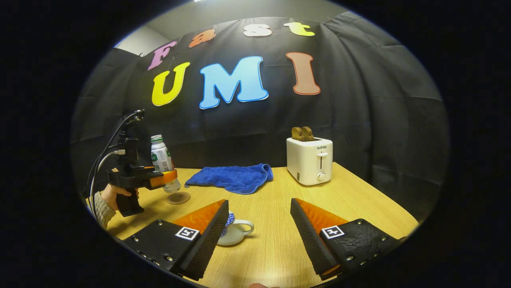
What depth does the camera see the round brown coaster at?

35 cm

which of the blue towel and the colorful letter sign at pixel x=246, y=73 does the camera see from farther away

the colorful letter sign

